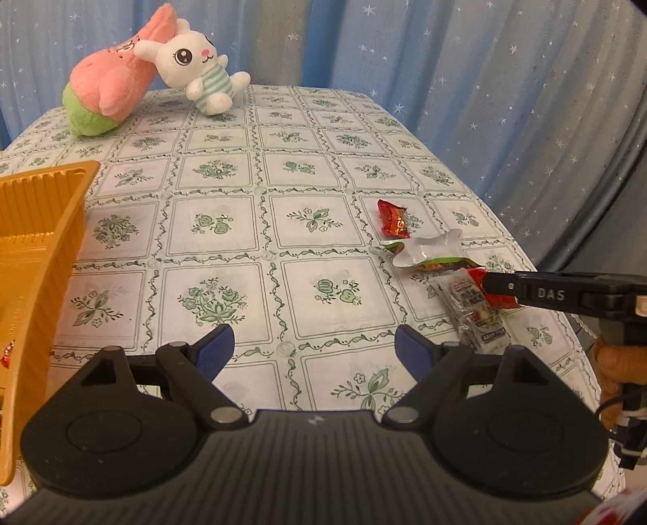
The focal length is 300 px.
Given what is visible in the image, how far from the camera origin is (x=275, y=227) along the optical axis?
0.929 feet

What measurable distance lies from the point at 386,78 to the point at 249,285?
2.228 feet

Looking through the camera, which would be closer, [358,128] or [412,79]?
[358,128]

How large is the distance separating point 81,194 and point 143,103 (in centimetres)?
39.1

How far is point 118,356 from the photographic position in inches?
3.08

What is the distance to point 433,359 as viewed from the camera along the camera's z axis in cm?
9.5

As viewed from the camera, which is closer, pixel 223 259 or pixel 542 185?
pixel 223 259

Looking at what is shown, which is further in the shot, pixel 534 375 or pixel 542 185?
pixel 542 185

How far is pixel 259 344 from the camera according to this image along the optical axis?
20.2 centimetres

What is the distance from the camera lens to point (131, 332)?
0.613ft

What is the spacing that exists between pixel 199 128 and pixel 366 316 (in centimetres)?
36.0

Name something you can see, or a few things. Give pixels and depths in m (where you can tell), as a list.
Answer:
- white bunny plush (194, 71): 0.368 m
- orange tray (39, 226)
- pink plush (107, 97): 0.287 m
- clear packet (477, 313)

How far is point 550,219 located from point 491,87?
0.600m

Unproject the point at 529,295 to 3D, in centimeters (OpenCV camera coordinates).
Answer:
(15.3, 2.9, 17.4)

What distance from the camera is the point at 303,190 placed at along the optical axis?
0.326 meters

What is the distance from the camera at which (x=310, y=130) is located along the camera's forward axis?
0.439 meters

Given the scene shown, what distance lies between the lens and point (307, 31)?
0.523m

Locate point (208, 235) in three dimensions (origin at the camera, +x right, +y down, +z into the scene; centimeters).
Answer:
(-9.6, -1.8, 26.2)
